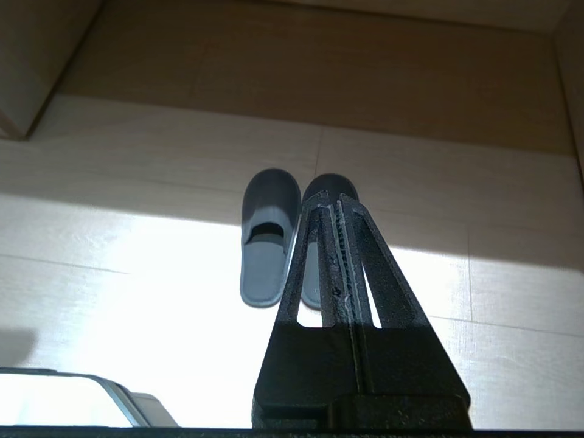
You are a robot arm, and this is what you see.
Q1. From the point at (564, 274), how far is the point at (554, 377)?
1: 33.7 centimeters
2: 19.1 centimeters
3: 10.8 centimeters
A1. 2

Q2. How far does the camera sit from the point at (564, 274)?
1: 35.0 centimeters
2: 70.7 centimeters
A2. 2

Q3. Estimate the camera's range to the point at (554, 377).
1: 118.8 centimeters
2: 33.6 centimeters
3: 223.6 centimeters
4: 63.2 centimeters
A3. 4

